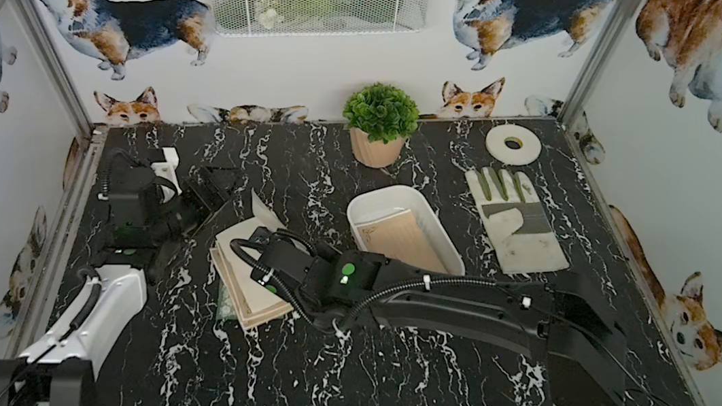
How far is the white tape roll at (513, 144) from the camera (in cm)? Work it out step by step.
Edges: (495, 126), (531, 162)
Real size ≈ 11.7 cm
Size in the image = √((531 − 495)² + (162 − 126)²) = 51 px
Focal length ≈ 510 px
Distance = focal length × real size ÷ size in the image = 510 × 11.7 ÷ 51 = 117.0 cm
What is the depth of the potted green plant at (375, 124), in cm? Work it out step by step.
Edges: (342, 107), (408, 140)
Real size ≈ 15.1 cm
Size in the image = √((408 − 342)² + (140 − 107)²) = 74 px
Distance = focal length × real size ÷ size in the image = 510 × 15.1 ÷ 74 = 104.1 cm
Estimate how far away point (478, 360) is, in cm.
88.1
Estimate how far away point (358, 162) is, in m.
1.154
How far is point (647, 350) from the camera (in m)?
0.886
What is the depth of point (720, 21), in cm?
83.1
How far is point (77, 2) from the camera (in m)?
1.012
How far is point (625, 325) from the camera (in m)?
0.913
